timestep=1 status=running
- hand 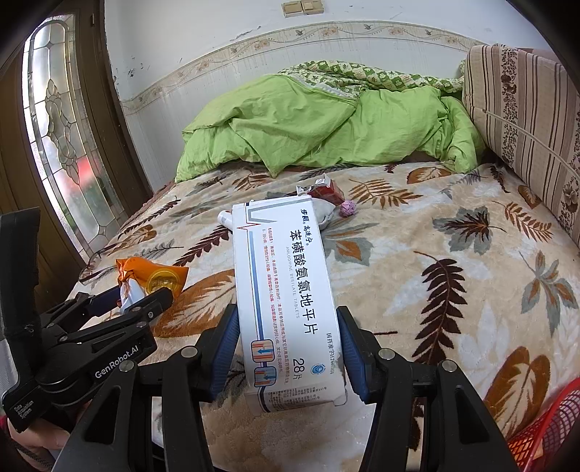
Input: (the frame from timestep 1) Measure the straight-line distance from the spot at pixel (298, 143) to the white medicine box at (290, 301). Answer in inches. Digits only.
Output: 23
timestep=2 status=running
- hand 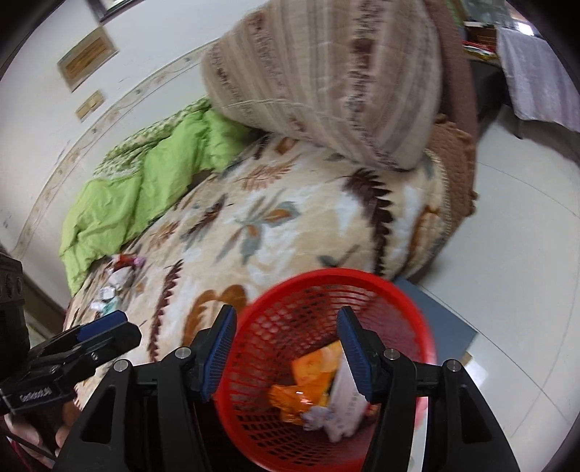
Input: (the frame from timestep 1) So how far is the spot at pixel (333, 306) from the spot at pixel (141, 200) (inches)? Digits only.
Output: 50
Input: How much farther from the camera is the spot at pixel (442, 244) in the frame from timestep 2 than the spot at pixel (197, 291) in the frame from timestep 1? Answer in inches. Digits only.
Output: 4
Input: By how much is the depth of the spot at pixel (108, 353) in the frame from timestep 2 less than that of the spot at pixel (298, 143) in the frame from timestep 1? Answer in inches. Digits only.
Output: 19
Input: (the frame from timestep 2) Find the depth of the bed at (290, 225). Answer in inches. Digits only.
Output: 13
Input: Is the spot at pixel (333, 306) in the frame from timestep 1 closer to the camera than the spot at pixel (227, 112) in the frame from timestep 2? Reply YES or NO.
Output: YES
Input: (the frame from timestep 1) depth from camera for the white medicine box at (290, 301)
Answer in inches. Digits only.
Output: 4
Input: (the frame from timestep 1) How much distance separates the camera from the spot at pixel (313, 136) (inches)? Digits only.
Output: 22
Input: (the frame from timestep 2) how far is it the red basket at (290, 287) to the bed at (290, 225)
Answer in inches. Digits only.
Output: 4
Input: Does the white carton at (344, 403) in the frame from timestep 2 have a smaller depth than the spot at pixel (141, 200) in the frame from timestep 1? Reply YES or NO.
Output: YES
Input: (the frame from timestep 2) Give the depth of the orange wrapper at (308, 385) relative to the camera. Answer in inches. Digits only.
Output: 10
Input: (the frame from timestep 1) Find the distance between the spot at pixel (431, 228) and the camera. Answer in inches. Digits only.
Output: 12
